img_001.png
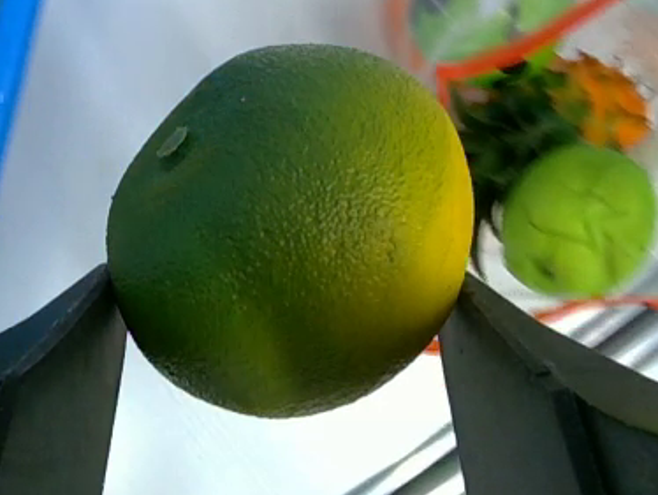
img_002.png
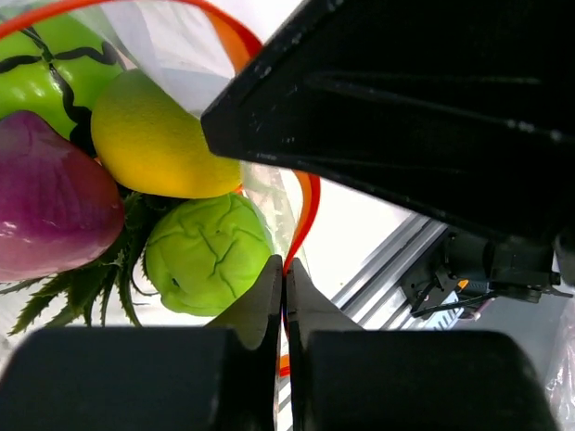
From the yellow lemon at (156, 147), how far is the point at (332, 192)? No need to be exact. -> 280 millimeters
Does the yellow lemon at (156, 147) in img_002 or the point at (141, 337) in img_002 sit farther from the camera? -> the yellow lemon at (156, 147) in img_002
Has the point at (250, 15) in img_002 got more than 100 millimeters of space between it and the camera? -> yes
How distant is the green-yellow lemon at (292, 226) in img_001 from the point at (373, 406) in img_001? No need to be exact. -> 364 millimeters
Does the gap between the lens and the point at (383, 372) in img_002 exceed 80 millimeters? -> no
